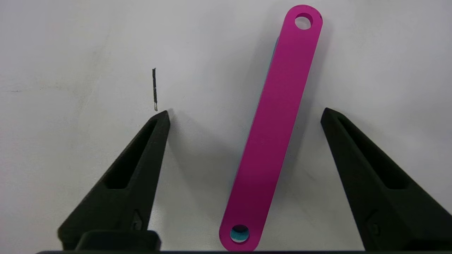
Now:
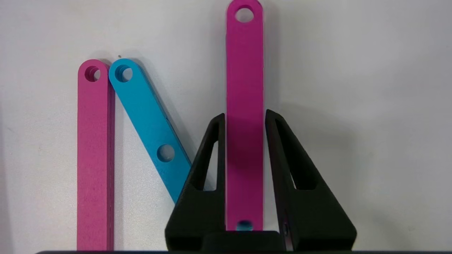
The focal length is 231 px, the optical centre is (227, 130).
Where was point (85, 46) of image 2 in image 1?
out of view
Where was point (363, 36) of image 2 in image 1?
out of view
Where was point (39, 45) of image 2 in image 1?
out of view
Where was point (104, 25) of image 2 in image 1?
out of view
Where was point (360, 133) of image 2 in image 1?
out of view
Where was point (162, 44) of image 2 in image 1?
out of view
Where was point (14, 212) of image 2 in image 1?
out of view
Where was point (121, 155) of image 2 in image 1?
out of view
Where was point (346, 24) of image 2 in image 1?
out of view
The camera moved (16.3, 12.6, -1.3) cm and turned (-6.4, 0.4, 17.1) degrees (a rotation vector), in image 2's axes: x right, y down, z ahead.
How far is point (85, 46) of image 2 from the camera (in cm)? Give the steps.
Match in image 1: out of view, so can't triangulate
Depth by eye ≈ 13.6 cm
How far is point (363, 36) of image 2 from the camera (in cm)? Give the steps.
Match in image 1: out of view, so can't triangulate
Depth by eye ≈ 13.0 cm
